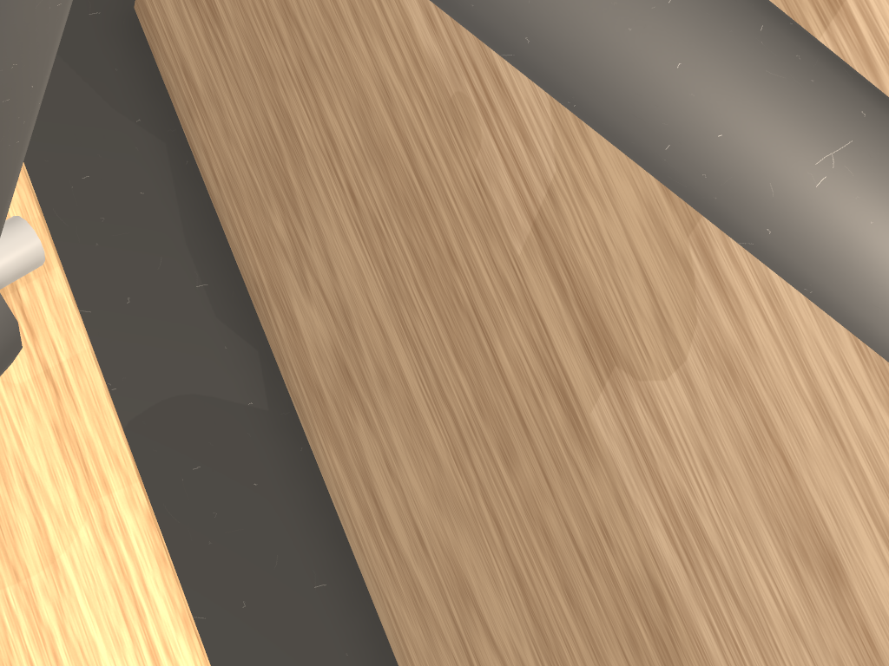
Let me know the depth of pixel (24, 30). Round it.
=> Around 0.9 m
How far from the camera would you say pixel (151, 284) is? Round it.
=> Around 2.1 m
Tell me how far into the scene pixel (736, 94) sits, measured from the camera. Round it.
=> Around 0.8 m
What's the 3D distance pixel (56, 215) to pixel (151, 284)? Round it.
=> Around 0.1 m
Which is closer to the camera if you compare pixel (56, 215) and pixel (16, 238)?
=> Pixel (16, 238)
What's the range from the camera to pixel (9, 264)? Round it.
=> Around 1.3 m
